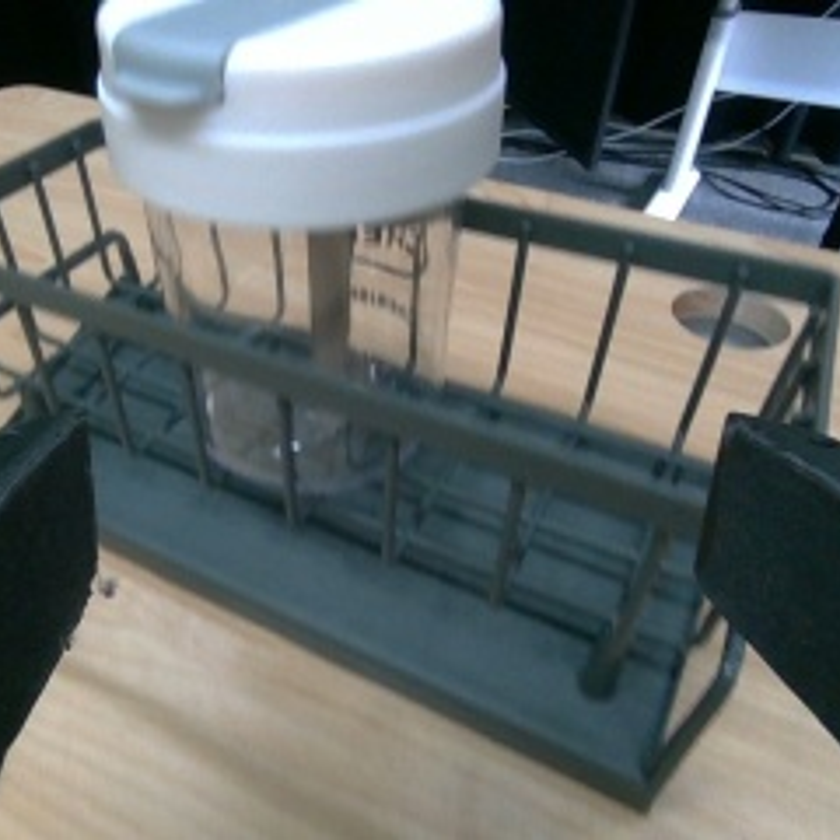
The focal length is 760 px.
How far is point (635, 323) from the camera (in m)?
0.337
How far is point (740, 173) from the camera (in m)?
1.712
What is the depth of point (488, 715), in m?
0.194
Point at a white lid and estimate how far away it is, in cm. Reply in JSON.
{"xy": [302, 113], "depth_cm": 12.9}
